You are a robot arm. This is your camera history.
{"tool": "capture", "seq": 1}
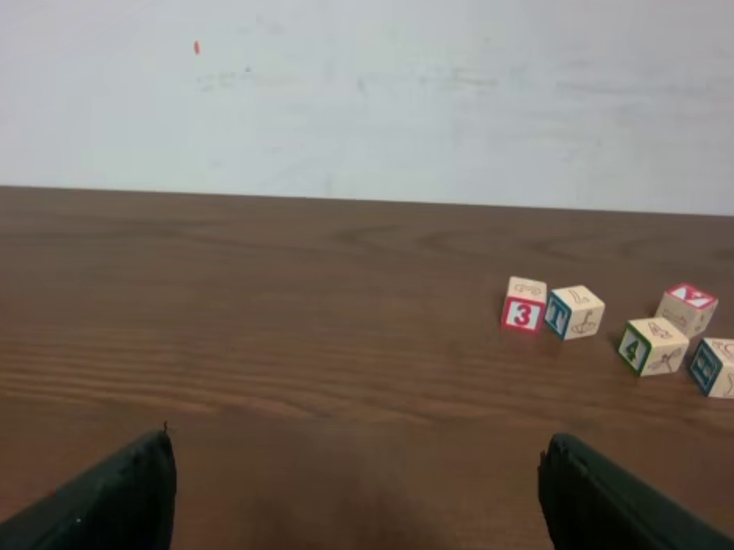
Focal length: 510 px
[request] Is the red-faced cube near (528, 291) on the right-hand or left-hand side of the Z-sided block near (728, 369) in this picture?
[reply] left
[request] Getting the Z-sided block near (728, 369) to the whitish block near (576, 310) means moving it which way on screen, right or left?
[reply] left
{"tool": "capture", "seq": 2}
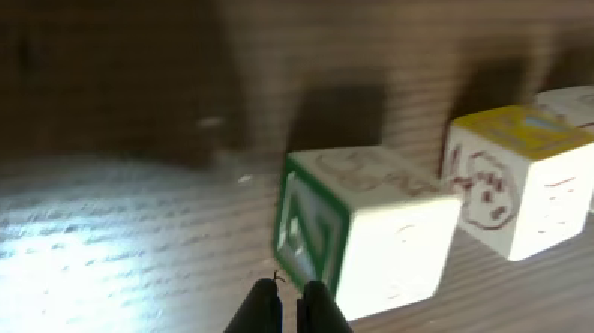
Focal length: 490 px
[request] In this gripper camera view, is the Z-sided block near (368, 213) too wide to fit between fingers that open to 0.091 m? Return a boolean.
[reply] false
